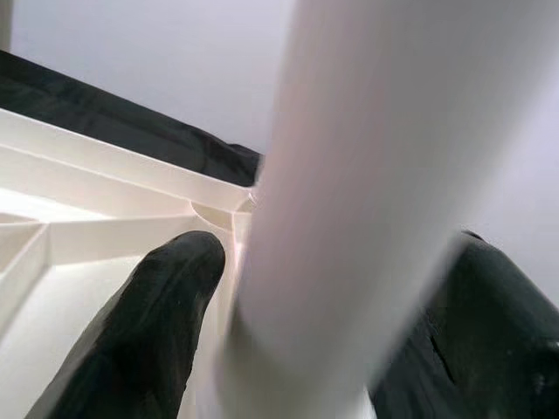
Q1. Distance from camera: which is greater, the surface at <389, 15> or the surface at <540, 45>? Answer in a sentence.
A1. From the camera's viewpoint, the farther of the surface at <389, 15> and the surface at <540, 45> is the surface at <540, 45>.

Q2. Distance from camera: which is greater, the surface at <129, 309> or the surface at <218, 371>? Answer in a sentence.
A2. From the camera's viewpoint, the farther of the surface at <129, 309> and the surface at <218, 371> is the surface at <218, 371>.

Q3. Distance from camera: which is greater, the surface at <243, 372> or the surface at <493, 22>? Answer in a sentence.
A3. From the camera's viewpoint, the farther of the surface at <243, 372> and the surface at <493, 22> is the surface at <243, 372>.

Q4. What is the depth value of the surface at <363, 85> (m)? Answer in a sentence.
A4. Judging by eye, the surface at <363, 85> is 0.048 meters from the camera.

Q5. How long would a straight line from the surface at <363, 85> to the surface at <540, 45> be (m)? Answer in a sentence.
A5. Going straight from the surface at <363, 85> to the surface at <540, 45> covers 0.052 meters.

